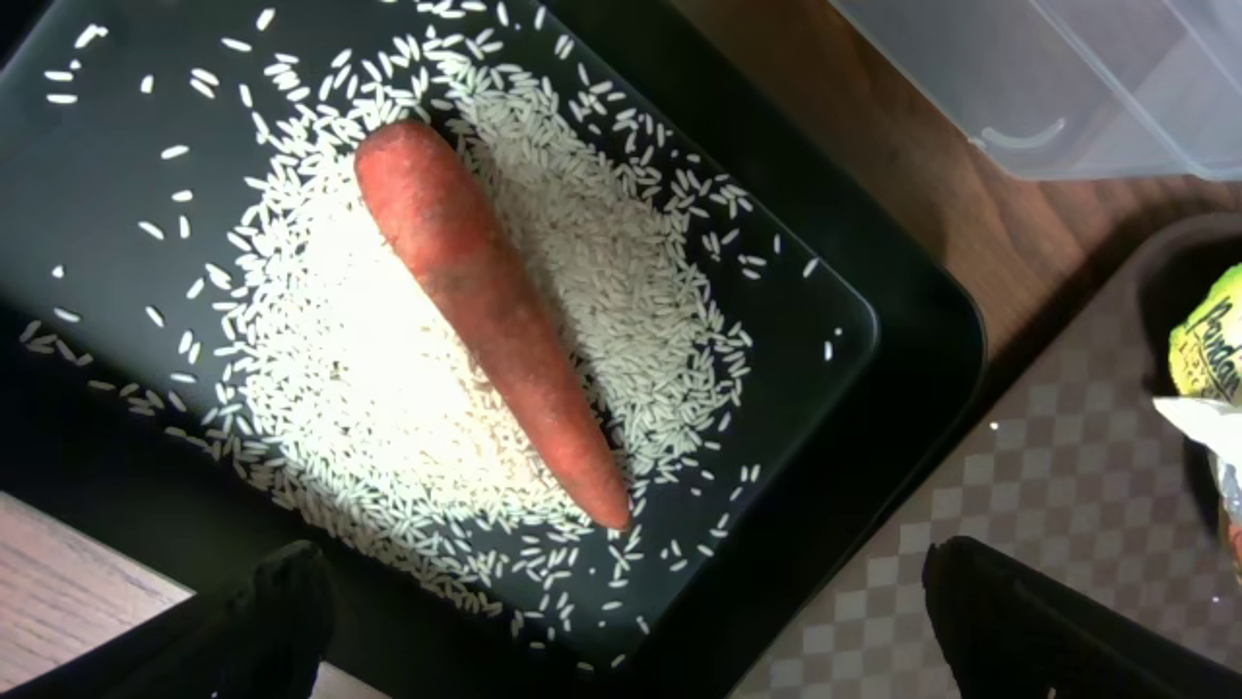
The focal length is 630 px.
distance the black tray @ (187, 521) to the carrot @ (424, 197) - 10.9 cm.
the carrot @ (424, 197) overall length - 12.9 cm.
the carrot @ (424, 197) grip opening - 2.3 cm.
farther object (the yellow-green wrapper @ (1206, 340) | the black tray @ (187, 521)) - The yellow-green wrapper.
